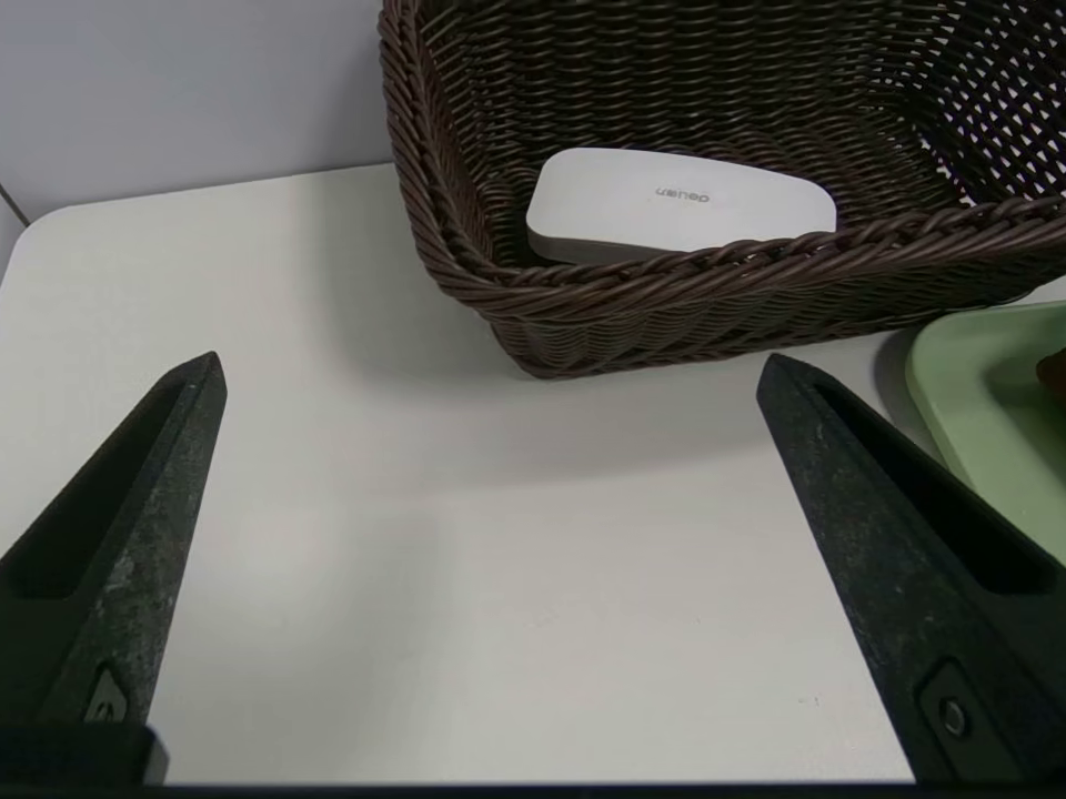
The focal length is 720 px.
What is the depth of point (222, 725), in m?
0.253
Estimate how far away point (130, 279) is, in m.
0.383
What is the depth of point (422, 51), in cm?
30.8
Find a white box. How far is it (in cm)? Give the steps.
Position in the image: (679, 205)
Endpoints: (529, 206), (835, 206)
Size in the image = 835 - 529 = 306 px
Real size ≈ 13.1 cm
Distance from the camera = focal length × real size / size in the image = 720 × 13.1 / 306 = 30.8 cm
